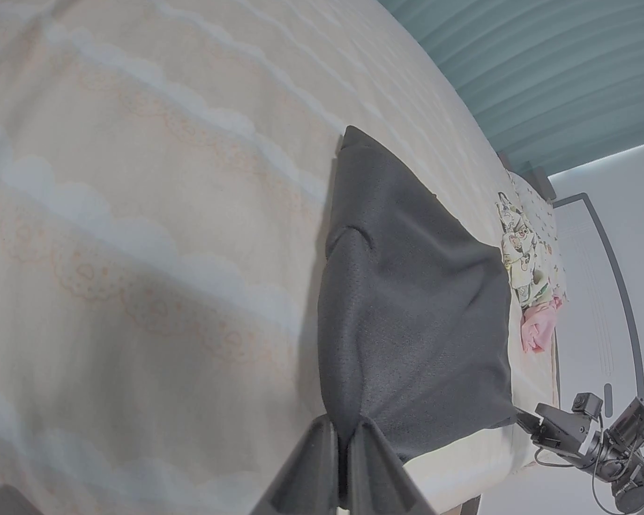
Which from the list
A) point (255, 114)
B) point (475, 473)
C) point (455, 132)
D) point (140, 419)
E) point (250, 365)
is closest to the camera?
point (140, 419)

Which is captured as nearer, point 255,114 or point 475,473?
point 255,114

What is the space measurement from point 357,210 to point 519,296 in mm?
533

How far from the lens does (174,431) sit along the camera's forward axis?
0.061 m

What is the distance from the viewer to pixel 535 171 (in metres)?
1.412

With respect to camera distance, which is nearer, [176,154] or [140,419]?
[140,419]

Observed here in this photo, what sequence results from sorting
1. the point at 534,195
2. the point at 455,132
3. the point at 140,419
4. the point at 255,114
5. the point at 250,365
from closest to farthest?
the point at 140,419, the point at 250,365, the point at 255,114, the point at 455,132, the point at 534,195

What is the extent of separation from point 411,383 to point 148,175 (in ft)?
0.525

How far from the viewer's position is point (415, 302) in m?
0.135

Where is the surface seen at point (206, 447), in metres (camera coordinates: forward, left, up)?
(0.064, 0.042, -0.064)

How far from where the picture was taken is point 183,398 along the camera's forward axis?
0.221 ft

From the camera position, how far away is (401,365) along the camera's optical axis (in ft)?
0.376

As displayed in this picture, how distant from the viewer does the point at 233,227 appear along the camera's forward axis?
10.1 cm

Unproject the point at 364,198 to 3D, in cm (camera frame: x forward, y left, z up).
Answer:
(12.5, -2.2, 3.1)

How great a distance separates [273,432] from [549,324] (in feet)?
2.029

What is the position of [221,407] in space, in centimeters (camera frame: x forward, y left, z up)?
(7.3, 3.7, -5.2)

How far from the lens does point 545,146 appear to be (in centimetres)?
125.8

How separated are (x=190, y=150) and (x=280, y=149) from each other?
50 mm

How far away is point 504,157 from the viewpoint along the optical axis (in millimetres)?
1438

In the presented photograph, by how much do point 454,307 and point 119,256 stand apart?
0.194m

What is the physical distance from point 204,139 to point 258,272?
69mm

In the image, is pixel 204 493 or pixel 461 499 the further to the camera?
pixel 461 499

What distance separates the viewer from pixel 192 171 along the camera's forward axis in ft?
0.323
